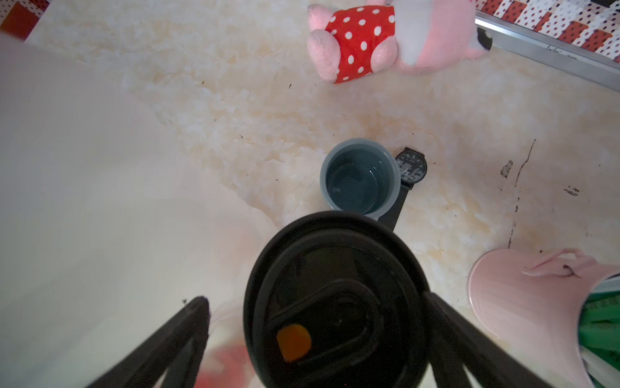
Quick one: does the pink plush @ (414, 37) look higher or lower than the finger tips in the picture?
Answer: Higher.
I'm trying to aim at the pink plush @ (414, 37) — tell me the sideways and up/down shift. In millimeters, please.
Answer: Right by 104 mm, then up by 120 mm.
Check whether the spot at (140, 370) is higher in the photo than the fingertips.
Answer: No.
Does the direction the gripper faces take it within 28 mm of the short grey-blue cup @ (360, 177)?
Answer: No.
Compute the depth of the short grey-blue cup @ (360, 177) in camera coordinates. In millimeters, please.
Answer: 268 mm.
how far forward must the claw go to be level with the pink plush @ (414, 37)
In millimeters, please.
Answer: 206 mm.
